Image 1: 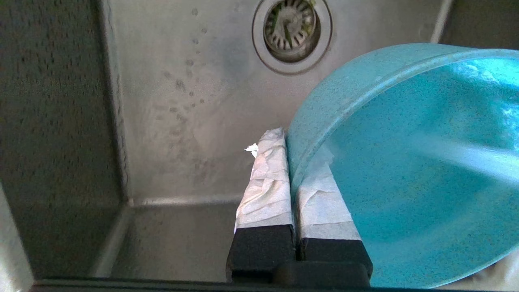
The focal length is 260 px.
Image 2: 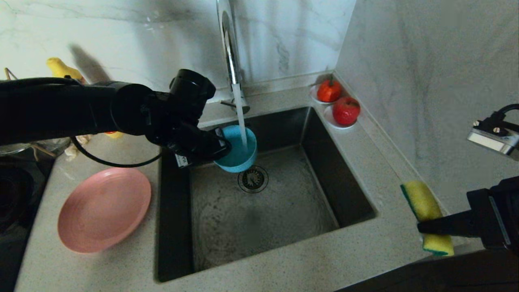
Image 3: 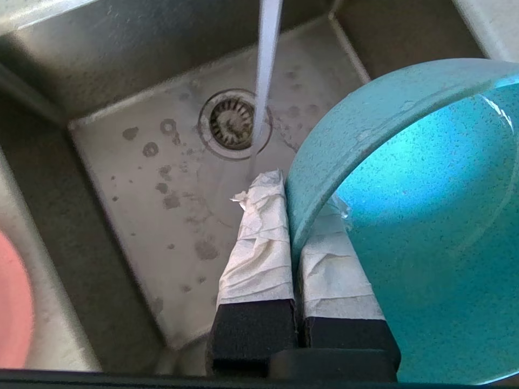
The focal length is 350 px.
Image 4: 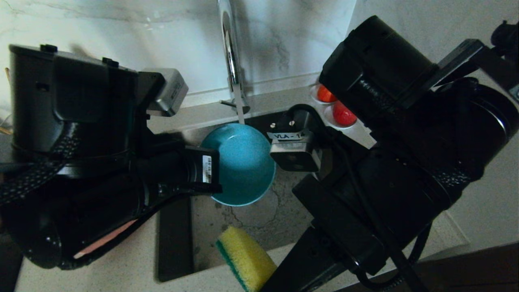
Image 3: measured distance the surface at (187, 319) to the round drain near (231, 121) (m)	0.309
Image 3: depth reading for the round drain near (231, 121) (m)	0.558
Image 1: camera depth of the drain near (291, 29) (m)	0.359
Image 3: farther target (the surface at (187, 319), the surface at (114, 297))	surface at (187, 319)
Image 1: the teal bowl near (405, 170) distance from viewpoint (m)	0.181
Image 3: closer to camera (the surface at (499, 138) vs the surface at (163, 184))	surface at (499, 138)
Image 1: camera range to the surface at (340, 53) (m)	0.390
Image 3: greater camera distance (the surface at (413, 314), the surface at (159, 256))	surface at (159, 256)
